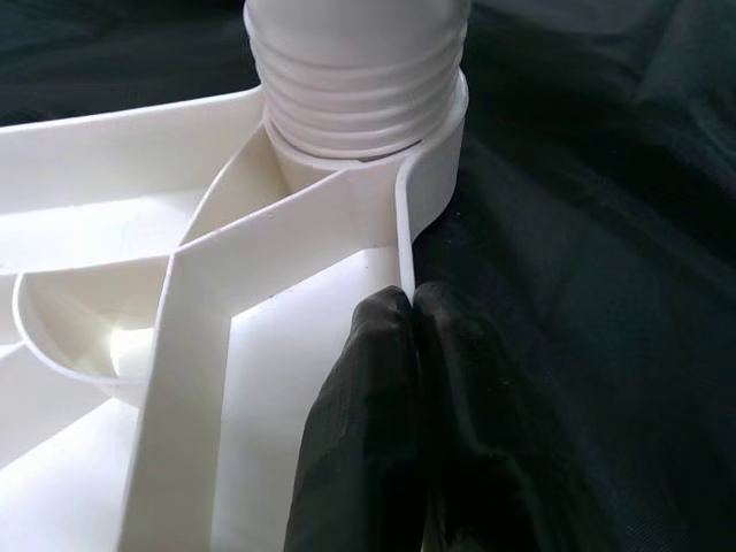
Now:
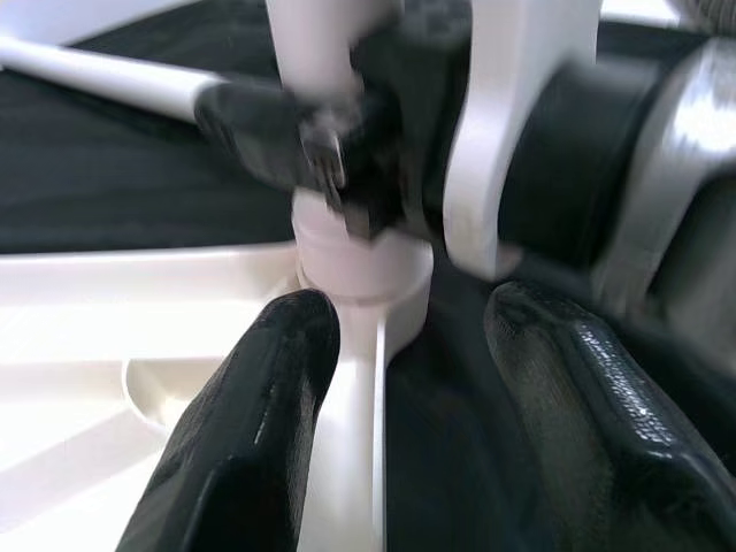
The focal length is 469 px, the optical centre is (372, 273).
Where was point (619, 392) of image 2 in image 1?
on the gripper
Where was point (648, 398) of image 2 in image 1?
on the gripper
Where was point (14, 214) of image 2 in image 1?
out of view
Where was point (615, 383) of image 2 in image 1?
on the gripper
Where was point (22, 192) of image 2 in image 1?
out of view
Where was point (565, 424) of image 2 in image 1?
on the gripper
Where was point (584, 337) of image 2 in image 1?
on the gripper
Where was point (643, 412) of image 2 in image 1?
on the gripper
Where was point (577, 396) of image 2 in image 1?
on the gripper
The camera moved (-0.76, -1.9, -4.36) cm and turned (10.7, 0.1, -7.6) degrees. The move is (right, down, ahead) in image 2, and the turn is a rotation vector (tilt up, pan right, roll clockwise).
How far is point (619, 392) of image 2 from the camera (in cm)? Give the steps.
Same point in image 1: it moves with the camera, so can't triangulate
Estimated depth ≈ 6.2 cm
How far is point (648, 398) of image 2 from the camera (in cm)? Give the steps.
Same point in image 1: it moves with the camera, so can't triangulate
Estimated depth ≈ 6.1 cm
